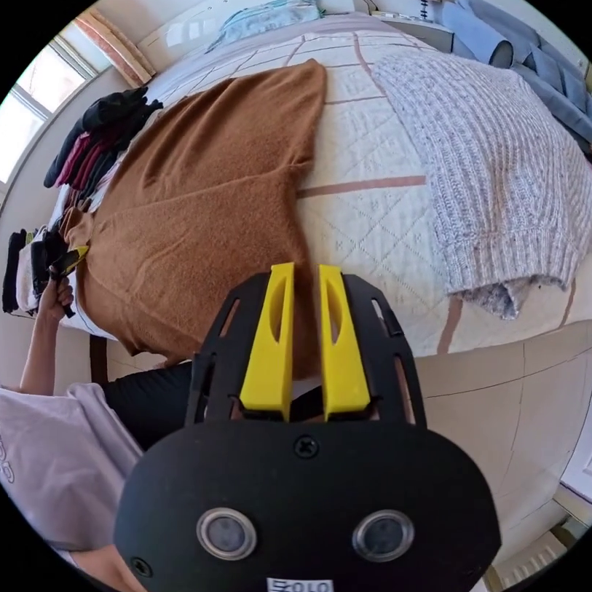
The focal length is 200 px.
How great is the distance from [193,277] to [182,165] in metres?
0.198

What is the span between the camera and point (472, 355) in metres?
0.583

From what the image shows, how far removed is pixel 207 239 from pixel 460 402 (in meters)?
0.951

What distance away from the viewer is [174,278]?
221 mm

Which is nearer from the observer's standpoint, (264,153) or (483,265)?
(483,265)

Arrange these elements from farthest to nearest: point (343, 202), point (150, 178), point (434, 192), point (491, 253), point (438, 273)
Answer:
point (150, 178), point (343, 202), point (438, 273), point (434, 192), point (491, 253)

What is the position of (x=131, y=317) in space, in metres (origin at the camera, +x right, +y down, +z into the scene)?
(-0.259, 0.033, 0.260)

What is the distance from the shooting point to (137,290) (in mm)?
240

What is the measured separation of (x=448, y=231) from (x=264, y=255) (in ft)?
0.505

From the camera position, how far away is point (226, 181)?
0.223 metres

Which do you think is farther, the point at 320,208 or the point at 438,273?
the point at 320,208

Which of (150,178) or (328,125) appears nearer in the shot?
(328,125)

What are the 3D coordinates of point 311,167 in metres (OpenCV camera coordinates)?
(0.015, -0.144, 0.202)

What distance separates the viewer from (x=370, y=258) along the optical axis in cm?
16.9

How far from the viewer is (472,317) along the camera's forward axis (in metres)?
0.145

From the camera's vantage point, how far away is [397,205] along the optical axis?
0.537ft

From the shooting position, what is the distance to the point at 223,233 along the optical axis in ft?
0.668

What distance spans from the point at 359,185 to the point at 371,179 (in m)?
0.014

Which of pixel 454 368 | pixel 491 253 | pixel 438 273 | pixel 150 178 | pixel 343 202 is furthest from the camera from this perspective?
pixel 454 368

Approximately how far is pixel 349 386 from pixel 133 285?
1.045 feet

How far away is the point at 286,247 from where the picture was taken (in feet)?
0.586

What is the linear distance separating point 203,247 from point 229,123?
0.241 metres

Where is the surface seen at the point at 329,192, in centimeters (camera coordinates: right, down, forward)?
(3.3, -10.5, 18.9)
